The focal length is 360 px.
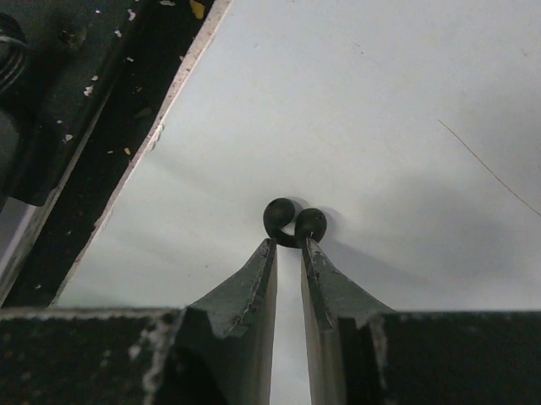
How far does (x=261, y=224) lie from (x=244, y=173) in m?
0.025

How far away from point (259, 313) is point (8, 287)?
5.50 inches

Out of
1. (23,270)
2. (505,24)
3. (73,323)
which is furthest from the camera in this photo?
(23,270)

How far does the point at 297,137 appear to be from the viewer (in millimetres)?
145

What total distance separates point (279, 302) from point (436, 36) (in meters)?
0.136

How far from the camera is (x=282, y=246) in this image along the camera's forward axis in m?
0.167

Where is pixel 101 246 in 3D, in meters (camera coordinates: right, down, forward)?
(-0.071, 0.019, 0.155)

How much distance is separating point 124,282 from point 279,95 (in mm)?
105

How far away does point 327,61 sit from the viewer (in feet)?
0.440

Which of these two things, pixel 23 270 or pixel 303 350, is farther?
pixel 303 350

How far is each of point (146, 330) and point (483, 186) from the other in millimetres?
176

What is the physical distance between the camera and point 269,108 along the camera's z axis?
0.456ft

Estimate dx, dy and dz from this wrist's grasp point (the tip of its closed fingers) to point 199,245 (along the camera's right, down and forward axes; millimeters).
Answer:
(-38, 1, 12)

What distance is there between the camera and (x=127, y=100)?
13.1 cm

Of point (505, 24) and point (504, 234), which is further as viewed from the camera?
point (504, 234)

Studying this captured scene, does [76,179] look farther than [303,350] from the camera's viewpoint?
No

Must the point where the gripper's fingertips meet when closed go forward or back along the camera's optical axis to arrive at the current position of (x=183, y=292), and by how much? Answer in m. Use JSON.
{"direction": "forward", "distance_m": 0.022}

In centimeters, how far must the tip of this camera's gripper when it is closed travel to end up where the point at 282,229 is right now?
1.3

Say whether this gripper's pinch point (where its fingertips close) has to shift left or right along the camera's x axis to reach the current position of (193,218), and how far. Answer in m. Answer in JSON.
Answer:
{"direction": "left", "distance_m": 0.039}

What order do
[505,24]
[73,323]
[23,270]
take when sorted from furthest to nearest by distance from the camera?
1. [23,270]
2. [505,24]
3. [73,323]

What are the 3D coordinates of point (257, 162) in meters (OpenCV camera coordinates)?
(-0.005, -0.016, 0.148)

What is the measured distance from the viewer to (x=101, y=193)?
0.481 ft

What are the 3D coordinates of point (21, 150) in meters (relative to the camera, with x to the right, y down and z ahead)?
(-0.086, -0.018, 0.129)

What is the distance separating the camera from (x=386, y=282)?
18.5cm

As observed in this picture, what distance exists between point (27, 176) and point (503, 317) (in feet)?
0.491

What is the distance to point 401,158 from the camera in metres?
0.155

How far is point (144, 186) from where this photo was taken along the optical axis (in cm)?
14.6
